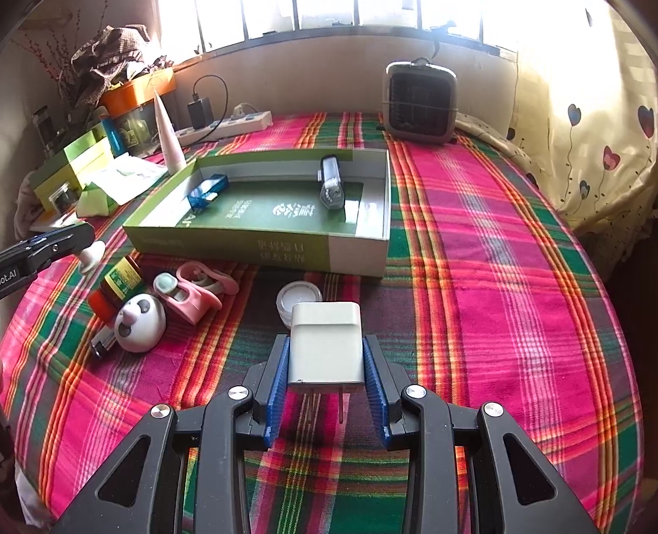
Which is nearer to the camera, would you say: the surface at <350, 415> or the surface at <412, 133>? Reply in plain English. Going with the surface at <350, 415>.
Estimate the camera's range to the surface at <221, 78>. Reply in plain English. 0.526m or so.
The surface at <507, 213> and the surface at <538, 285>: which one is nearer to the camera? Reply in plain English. The surface at <538, 285>, I think.
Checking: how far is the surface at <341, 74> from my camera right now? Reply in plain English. The surface at <341, 74> sits about 0.488m away.
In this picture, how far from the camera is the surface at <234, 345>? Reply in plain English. Somewhere near 0.152m.
